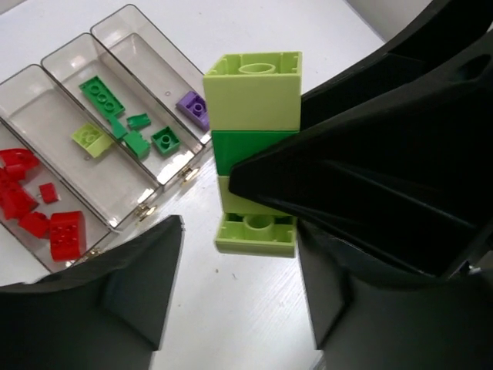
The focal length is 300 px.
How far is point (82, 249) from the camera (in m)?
0.384
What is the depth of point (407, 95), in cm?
8.4
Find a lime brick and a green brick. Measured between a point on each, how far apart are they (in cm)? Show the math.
Lime brick: pixel (254, 234), depth ~ 12.1 cm
Green brick: pixel (252, 89), depth ~ 9.9 cm
Offset across the image ~ 5.1 cm
Depth offset = 12.1 - 9.9 = 2.2 cm
Straight-line distance = sqrt(offset across the image**2 + depth offset**2) = sqrt(5.1**2 + 2.2**2) = 5.6 cm
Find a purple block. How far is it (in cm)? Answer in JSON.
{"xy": [190, 105], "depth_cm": 47.2}
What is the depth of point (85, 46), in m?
0.430
